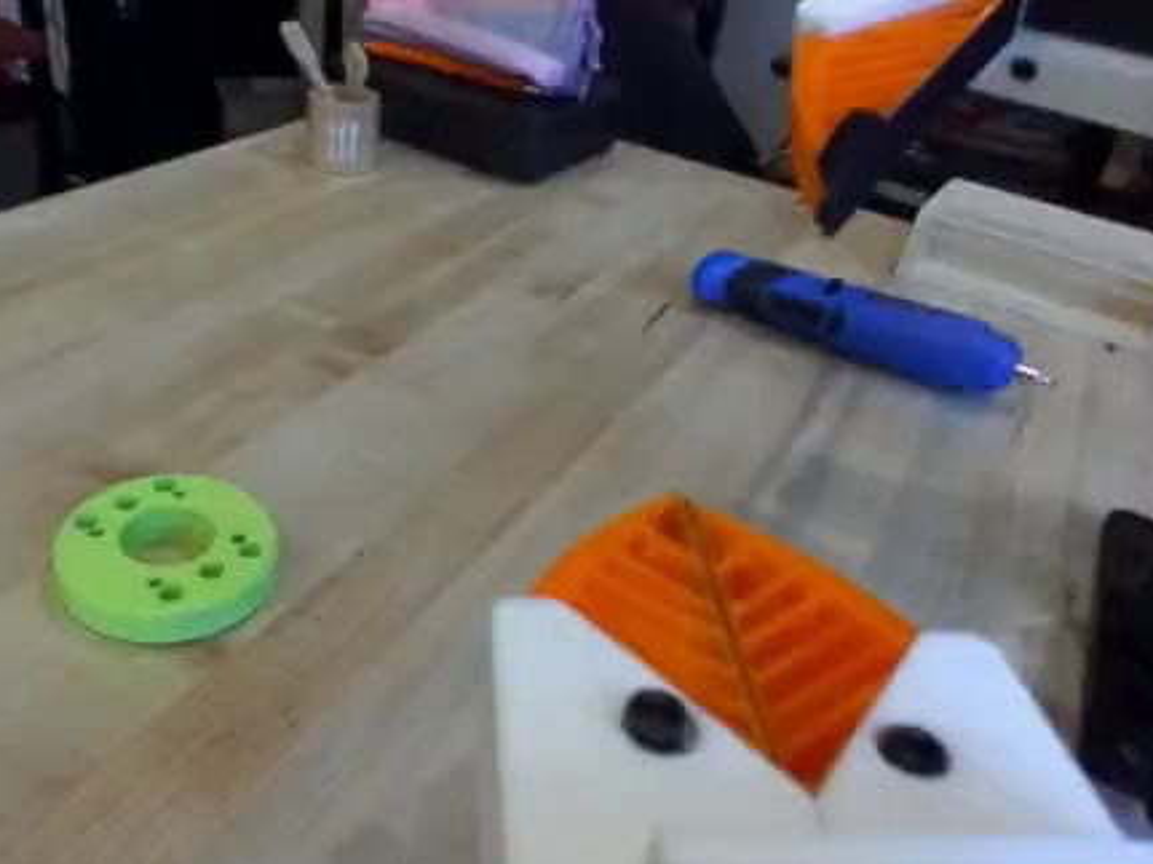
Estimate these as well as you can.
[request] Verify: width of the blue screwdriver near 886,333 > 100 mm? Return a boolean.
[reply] False
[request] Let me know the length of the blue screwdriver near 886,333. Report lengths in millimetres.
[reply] 242 mm
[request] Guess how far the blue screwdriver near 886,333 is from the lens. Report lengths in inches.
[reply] 24.0 in
